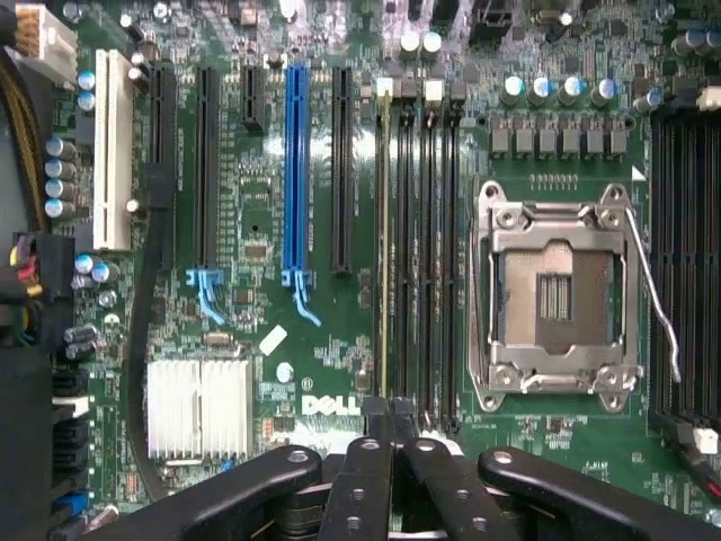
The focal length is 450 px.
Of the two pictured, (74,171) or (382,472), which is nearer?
(382,472)

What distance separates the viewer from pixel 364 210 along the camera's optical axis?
0.659ft

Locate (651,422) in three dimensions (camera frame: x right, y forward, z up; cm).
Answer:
(13.2, 19.7, -6.6)

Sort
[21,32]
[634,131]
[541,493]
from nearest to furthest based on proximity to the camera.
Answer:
1. [541,493]
2. [21,32]
3. [634,131]

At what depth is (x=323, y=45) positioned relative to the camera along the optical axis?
202 millimetres

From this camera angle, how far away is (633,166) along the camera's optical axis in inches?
7.84

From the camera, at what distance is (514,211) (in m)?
0.194

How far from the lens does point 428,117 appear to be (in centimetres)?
19.5

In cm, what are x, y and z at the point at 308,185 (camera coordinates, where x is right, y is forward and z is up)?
(-2.3, 20.0, 4.1)

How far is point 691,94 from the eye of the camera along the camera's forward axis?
183mm

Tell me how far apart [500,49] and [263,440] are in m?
0.209

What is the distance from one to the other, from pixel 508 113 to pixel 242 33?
12.7 centimetres

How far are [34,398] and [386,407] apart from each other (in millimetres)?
138

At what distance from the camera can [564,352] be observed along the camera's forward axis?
0.196 metres

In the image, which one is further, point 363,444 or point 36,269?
point 36,269

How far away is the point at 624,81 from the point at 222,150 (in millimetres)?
186

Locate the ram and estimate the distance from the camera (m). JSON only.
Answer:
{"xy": [383, 249], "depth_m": 0.198}

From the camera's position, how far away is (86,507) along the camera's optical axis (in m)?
0.203
